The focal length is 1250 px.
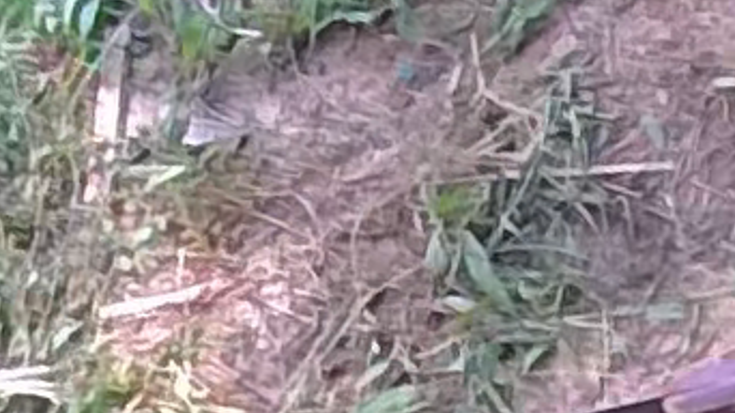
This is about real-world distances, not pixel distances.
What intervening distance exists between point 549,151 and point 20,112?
0.384 meters

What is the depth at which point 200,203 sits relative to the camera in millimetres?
868

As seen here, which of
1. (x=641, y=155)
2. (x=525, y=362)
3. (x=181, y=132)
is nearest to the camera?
(x=525, y=362)

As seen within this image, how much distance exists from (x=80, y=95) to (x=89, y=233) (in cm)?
13.4

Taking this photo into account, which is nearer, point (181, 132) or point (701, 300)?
point (701, 300)

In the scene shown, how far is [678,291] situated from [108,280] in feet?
1.214

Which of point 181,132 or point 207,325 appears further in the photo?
point 181,132

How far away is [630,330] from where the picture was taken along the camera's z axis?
75.4cm

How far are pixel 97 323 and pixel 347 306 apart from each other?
161mm

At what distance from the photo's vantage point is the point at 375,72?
3.072 ft

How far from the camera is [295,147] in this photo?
2.932ft

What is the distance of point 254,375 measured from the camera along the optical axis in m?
0.781

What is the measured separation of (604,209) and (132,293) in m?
0.313

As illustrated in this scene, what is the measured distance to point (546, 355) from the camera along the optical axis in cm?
74.9

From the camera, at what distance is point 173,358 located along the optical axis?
0.795 meters

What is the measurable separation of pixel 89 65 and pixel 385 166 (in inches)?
10.13

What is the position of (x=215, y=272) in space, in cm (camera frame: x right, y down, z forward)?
(-9.9, 4.4, 83.9)

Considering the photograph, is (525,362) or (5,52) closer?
(525,362)

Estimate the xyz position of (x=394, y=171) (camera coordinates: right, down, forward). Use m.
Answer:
(0.018, -0.024, 0.847)

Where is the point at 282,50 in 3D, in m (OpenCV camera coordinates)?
(-0.061, -0.114, 0.949)

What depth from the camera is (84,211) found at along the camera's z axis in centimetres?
88.6

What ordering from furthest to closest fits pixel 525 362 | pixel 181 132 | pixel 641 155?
pixel 181 132 > pixel 641 155 > pixel 525 362

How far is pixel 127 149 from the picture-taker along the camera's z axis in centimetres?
92.6
